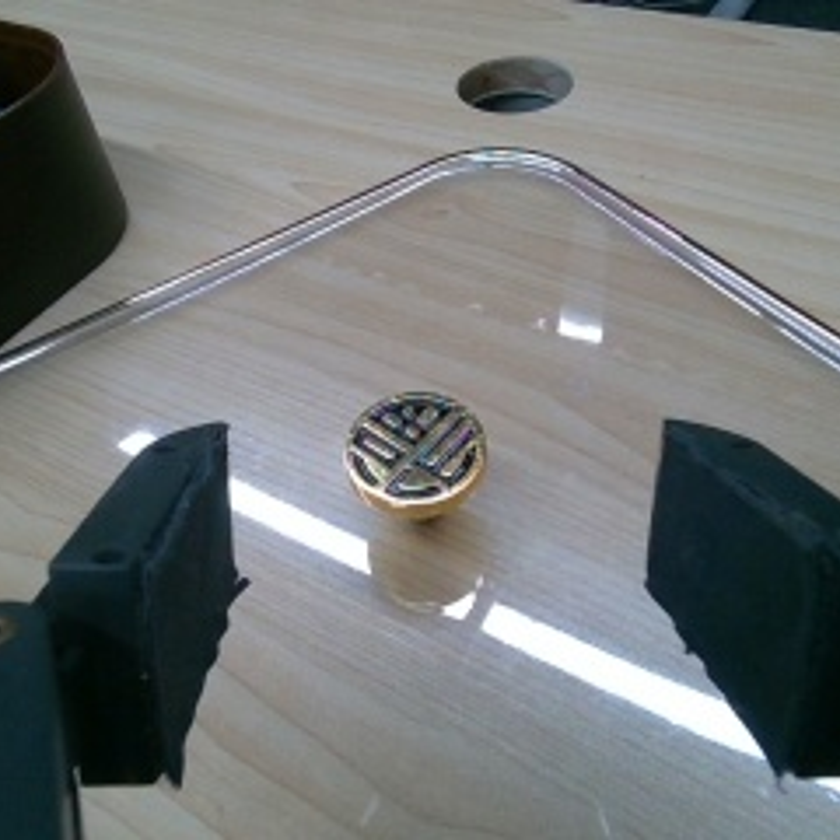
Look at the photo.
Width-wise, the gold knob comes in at 0.032 m.
